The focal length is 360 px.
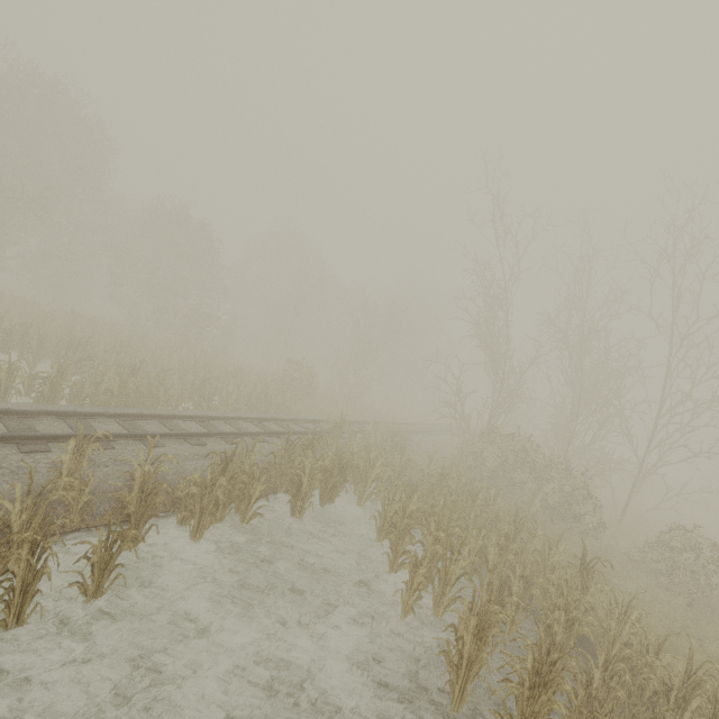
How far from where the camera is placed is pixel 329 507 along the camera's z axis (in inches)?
430

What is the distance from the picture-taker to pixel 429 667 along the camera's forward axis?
607 centimetres

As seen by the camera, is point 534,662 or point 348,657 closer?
point 534,662

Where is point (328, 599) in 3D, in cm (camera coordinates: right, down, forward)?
(-60, 467, 700)

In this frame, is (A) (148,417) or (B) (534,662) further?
(A) (148,417)

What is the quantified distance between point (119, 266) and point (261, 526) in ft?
90.4

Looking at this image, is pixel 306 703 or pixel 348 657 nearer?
pixel 306 703

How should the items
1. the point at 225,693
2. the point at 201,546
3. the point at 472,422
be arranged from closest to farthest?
the point at 225,693, the point at 201,546, the point at 472,422

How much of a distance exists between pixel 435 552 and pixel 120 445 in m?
7.88

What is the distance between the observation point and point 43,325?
1686 cm

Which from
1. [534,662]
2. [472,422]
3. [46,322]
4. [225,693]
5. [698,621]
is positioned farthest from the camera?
[472,422]

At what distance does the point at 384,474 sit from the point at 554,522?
6842 millimetres

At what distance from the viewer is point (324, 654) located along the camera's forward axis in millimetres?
5746

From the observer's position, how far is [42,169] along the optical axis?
80.1ft

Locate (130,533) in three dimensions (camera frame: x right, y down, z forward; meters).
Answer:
(-3.38, 2.56, 5.31)

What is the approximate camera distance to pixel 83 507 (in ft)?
20.9

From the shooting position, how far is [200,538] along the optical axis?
23.9ft

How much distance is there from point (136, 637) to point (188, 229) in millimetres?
29154

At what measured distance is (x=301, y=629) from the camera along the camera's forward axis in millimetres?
6098

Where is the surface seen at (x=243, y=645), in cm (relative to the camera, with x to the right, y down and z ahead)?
(-178, 437, 550)

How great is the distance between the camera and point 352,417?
24.9 meters
